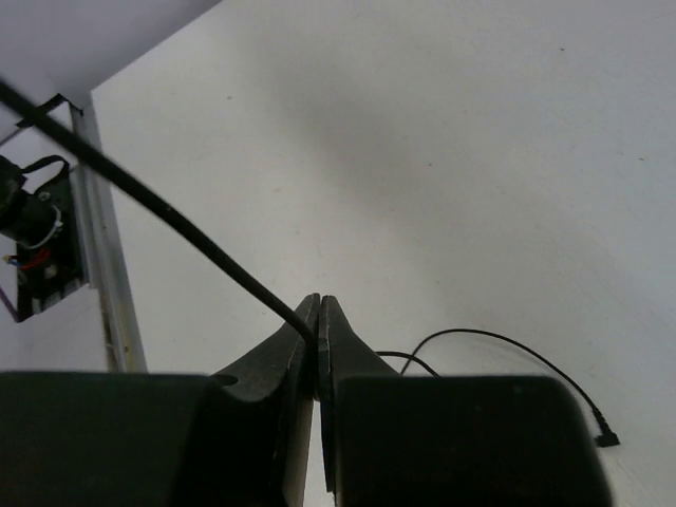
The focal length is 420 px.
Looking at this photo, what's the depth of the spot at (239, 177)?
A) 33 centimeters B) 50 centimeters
B
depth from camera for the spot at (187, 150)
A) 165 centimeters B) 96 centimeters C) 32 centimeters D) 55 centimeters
D
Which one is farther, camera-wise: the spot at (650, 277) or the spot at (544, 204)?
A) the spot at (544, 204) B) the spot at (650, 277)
A
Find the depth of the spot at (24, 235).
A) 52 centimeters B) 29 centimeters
A
